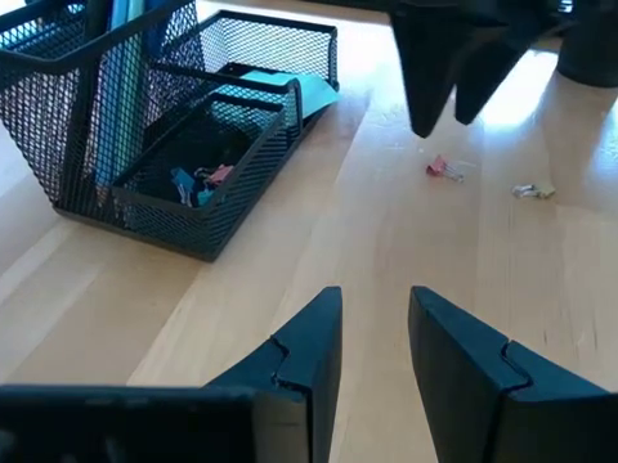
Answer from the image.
Input: What's the camera's distance to the spot at pixel x=473, y=68?
Output: 24.5 cm
Input: I need to know which of the spot at pixel x=157, y=287 and the spot at pixel x=349, y=103 is farther from the camera.
Output: The spot at pixel x=349, y=103
Input: How far is the spot at pixel x=322, y=71 located from the spot at pixel x=349, y=103?
Output: 3.4 cm
Input: Which object, the spot at pixel x=61, y=296 or the spot at pixel x=322, y=71, has more distance to the camera?
Output: The spot at pixel x=322, y=71
Input: Find out if the spot at pixel x=54, y=54 is farther than 9 cm from the camera
Output: Yes
Input: In the actual world, the spot at pixel x=54, y=54 is how far from the spot at pixel x=19, y=247?
Output: 10.4 cm
Input: The spot at pixel x=19, y=247 is how far from the camera?
Output: 23.5 cm
